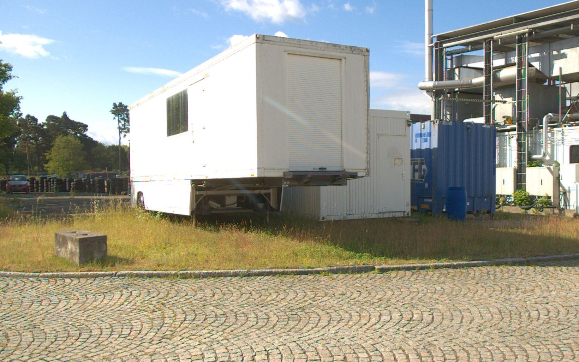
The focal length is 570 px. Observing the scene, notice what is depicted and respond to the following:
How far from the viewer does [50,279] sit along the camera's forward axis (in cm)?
898

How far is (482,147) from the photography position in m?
17.4

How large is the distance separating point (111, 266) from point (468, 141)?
38.3 feet

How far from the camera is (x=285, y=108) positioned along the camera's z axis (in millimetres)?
10424

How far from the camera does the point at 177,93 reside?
14447 mm

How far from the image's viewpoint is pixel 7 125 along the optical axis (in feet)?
113

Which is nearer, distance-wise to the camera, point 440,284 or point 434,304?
point 434,304

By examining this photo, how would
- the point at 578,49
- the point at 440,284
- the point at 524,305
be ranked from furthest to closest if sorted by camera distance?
the point at 578,49 → the point at 440,284 → the point at 524,305

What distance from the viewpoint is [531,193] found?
20.6 m

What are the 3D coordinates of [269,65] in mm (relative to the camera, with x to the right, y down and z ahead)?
(-351, -1977, 10309)

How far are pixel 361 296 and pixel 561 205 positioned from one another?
14.9 meters

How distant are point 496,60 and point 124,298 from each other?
19451 mm

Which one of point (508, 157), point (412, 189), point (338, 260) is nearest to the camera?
point (338, 260)

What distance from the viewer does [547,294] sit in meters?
7.31

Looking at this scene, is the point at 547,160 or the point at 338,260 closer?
the point at 338,260

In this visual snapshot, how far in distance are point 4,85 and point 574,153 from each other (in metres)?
30.9

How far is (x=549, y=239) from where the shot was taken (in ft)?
36.4

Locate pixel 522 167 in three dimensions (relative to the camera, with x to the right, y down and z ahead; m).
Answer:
(8.69, -0.48, 21.05)

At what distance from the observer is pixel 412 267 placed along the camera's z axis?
365 inches

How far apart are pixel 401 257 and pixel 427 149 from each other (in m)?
7.63

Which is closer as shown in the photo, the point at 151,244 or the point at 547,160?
the point at 151,244

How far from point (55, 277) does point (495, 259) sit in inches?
286

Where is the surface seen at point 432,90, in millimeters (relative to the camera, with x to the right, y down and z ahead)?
(6292, -3777, 24888)
